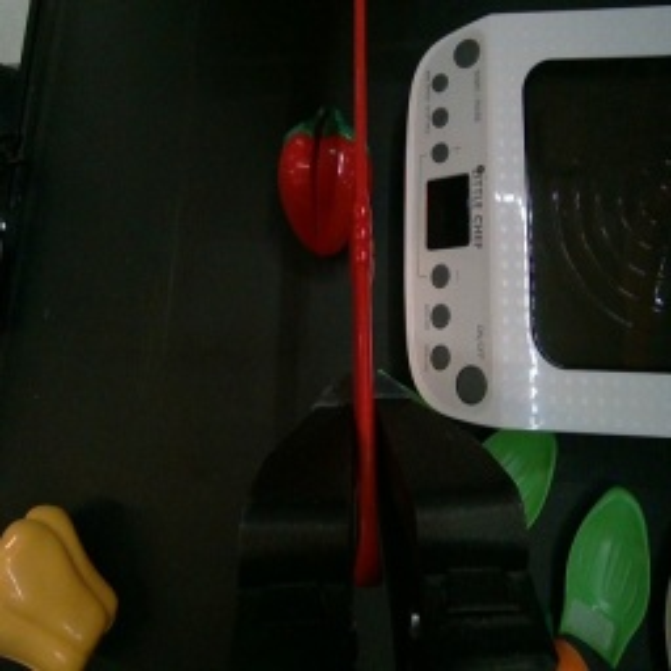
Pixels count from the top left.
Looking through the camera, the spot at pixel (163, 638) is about 202 millimeters away.
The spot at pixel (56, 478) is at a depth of 224 millimeters.
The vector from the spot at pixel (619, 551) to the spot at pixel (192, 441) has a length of 213 millimeters.
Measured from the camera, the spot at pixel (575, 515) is 198 millimeters away.
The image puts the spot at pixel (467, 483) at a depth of 75 millimeters.
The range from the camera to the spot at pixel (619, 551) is 189 millimeters.
